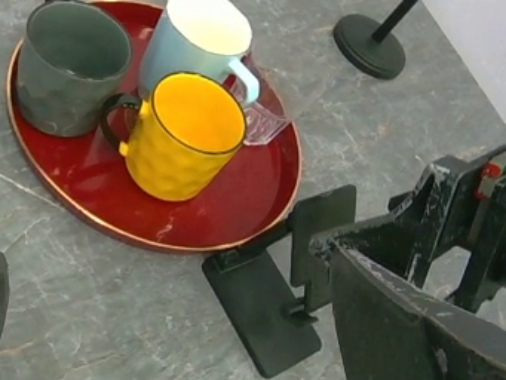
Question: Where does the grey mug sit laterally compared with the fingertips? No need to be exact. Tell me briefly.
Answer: About 9 centimeters left.

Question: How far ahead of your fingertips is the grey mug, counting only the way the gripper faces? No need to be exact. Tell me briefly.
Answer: Approx. 35 centimeters.

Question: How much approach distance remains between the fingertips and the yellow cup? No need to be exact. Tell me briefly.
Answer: About 27 centimeters.

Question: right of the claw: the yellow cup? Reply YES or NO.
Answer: YES

